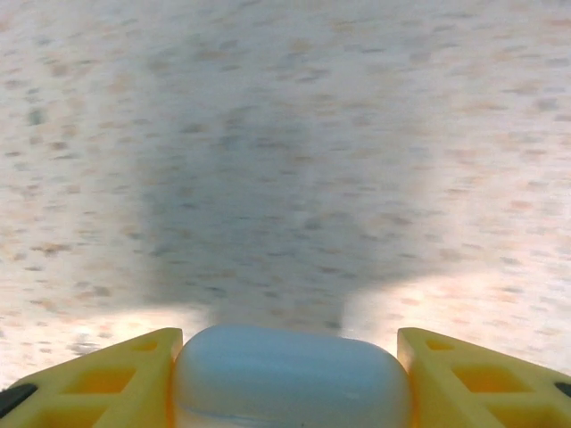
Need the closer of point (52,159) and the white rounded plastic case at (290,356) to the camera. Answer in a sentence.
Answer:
Comparing point (52,159) and the white rounded plastic case at (290,356), the smaller distance from the camera belongs to the white rounded plastic case at (290,356).
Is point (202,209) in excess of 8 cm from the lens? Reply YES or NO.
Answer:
YES.
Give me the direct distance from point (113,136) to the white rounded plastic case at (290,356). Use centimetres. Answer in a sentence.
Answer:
Point (113,136) and the white rounded plastic case at (290,356) are 8 cm apart.
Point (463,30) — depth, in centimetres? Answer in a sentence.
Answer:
The range from the camera to point (463,30) is 10 cm.
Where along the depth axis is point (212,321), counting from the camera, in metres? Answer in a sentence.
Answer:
The range from the camera to point (212,321) is 0.11 m.
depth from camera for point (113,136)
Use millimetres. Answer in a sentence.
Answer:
From the lens, point (113,136) is about 101 mm away.
